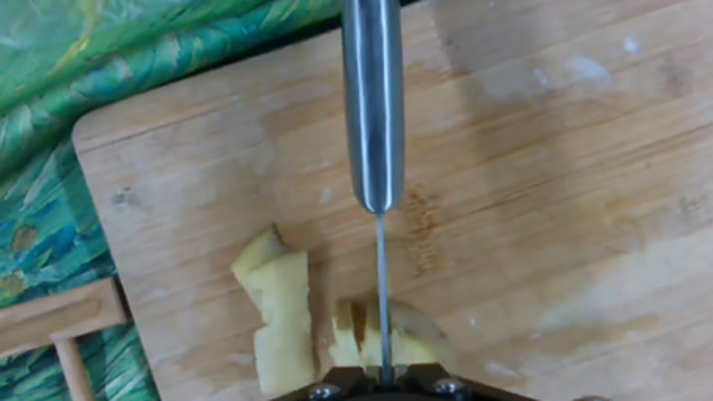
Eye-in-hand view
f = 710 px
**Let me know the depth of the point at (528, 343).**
30.6 cm

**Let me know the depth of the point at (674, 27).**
29.9 cm

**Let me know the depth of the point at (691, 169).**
30.1 cm

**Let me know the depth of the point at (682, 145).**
30.1 cm

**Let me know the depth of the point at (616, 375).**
30.6 cm

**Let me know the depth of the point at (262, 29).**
29.4 cm

